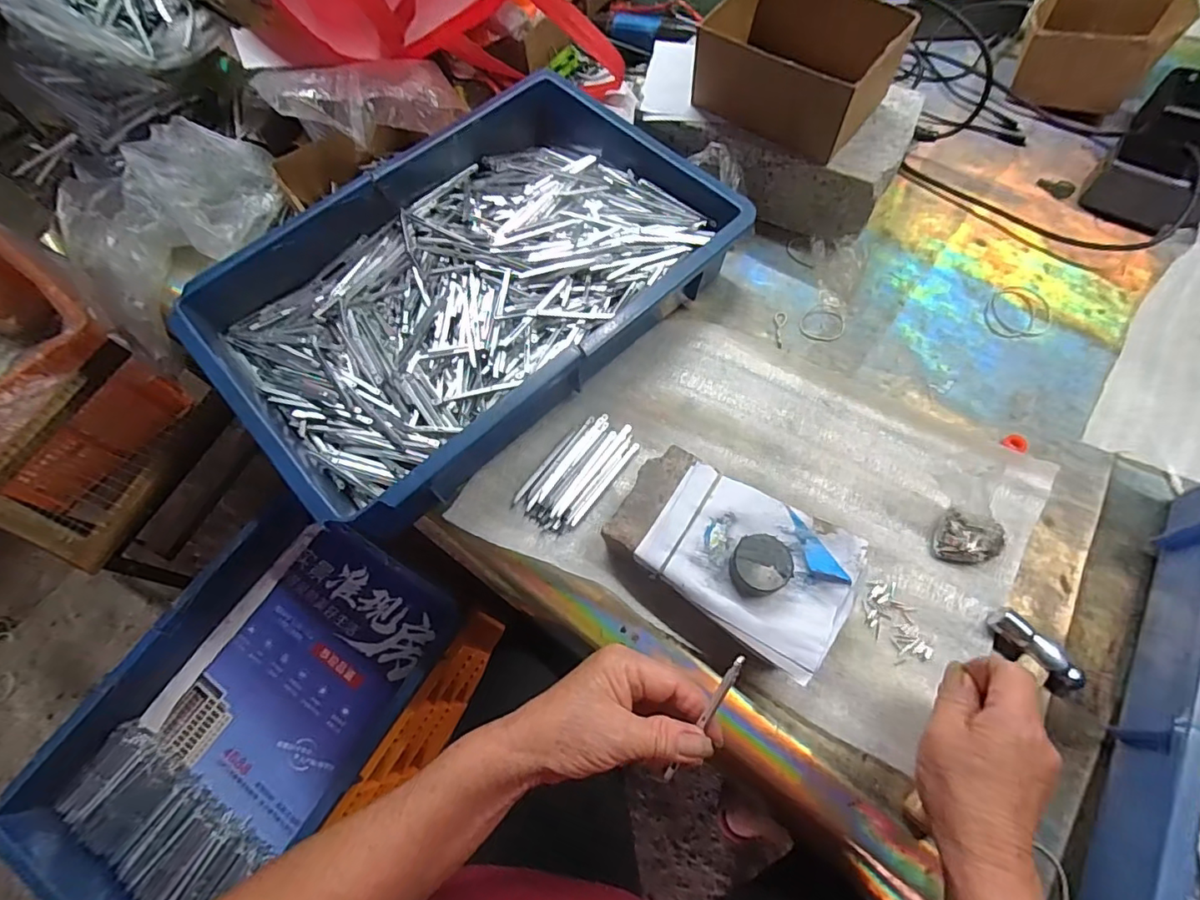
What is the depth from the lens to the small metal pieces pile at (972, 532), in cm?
41.6
